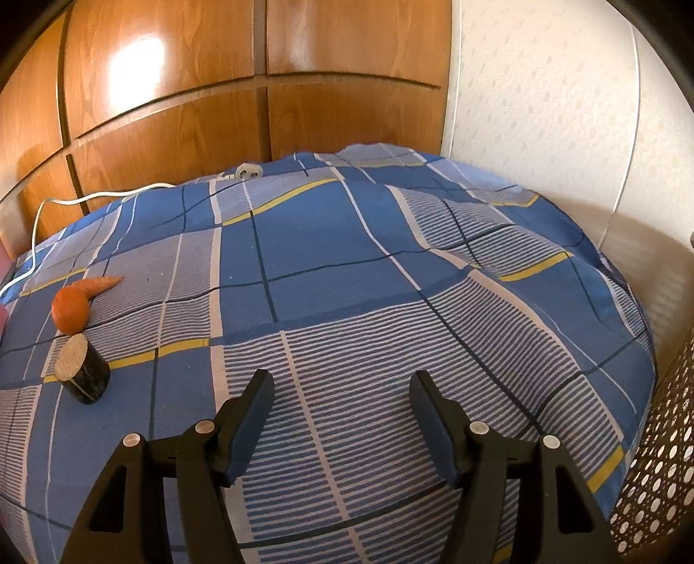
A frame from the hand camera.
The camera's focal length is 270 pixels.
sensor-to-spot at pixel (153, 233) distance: 9.5 inches
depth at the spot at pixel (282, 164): 15.7 inches
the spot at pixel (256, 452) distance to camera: 3.8 inches
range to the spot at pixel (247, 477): 3.4 inches
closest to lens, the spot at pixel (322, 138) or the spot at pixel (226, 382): the spot at pixel (226, 382)
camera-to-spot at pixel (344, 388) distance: 4.8 inches
